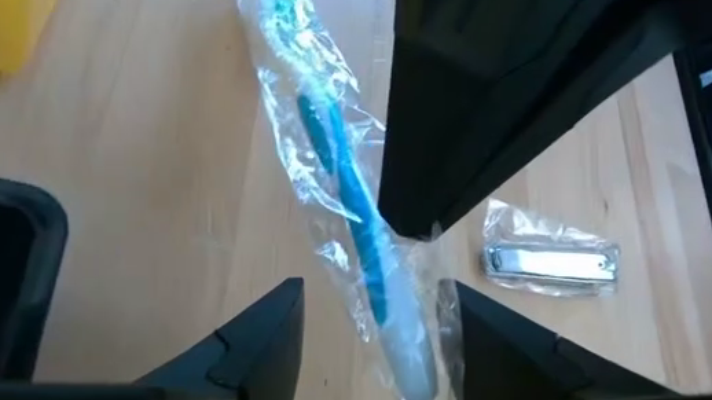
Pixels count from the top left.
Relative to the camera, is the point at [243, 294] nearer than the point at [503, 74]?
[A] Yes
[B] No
B
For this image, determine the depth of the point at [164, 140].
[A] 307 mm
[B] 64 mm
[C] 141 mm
C
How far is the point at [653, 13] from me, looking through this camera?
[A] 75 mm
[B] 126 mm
A
